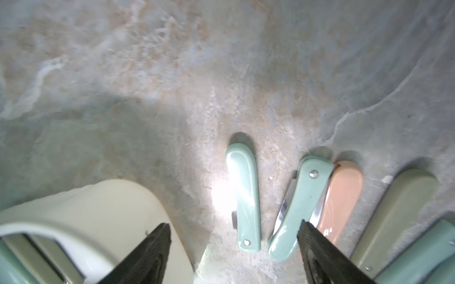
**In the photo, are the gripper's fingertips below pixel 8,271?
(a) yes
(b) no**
(b) no

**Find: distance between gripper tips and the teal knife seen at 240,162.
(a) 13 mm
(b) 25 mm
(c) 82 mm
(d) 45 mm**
(d) 45 mm

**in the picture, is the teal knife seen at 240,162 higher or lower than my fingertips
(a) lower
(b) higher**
(b) higher

